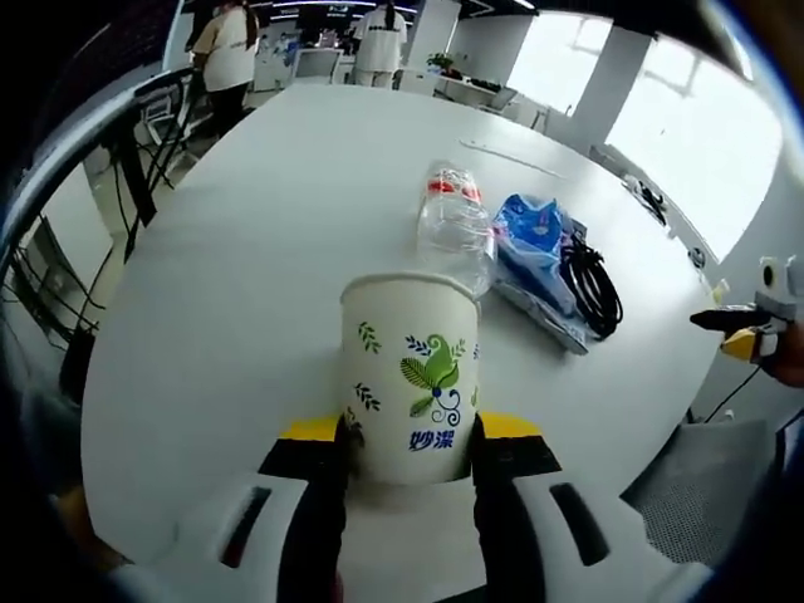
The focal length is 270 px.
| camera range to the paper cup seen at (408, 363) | 91 millimetres |
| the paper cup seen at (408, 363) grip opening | 55 millimetres |
